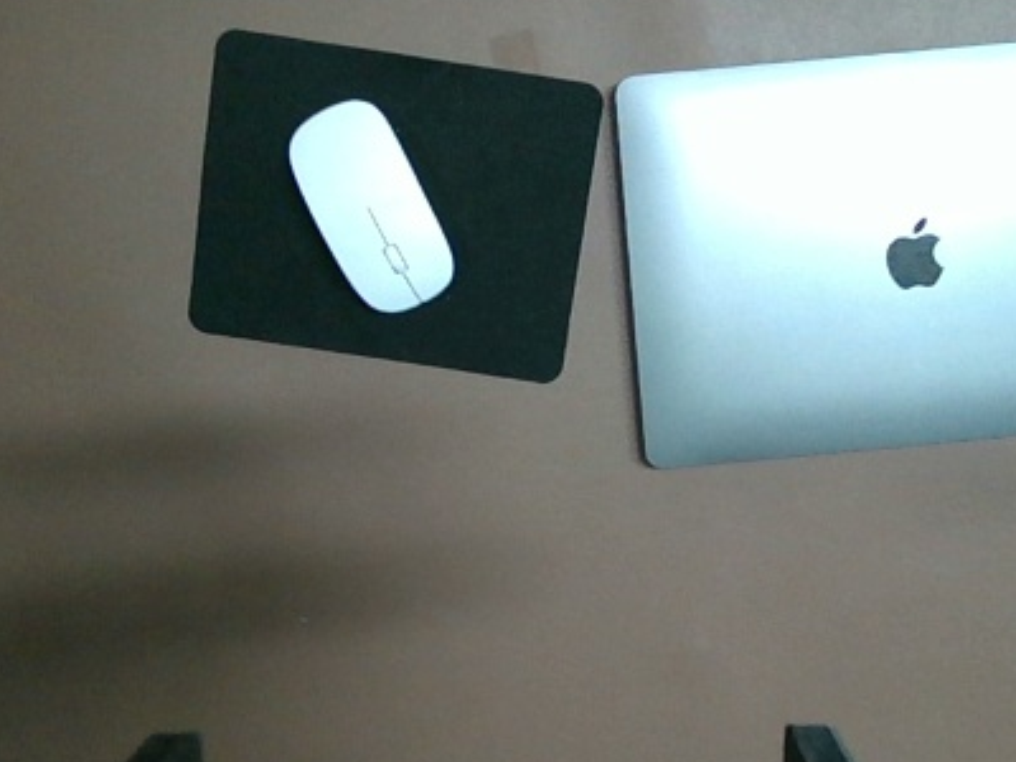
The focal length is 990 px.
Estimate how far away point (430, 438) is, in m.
0.55
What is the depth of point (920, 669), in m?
0.57
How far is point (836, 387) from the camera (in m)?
0.54
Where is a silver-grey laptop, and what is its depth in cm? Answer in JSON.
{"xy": [923, 247], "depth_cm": 52.8}
